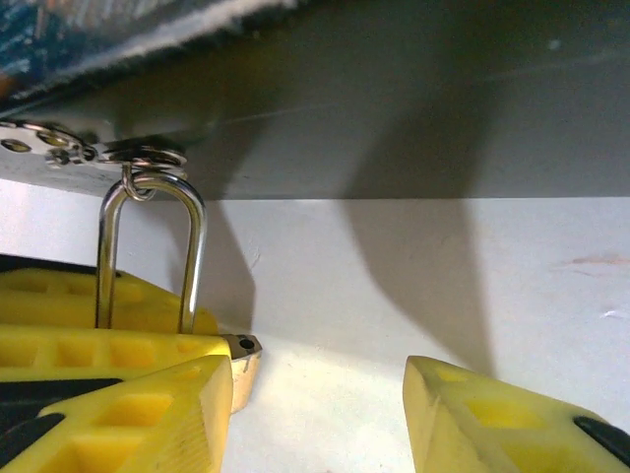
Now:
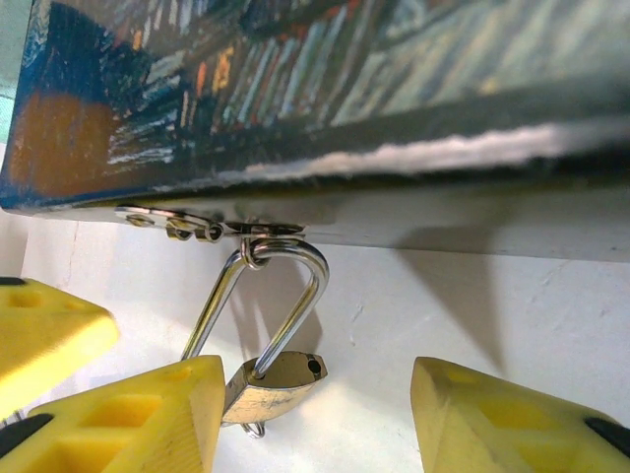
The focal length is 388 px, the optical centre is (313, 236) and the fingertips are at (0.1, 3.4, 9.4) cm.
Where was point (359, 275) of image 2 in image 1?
[256, 227]
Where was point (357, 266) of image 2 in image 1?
[253, 218]
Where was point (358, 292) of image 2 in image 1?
[257, 243]
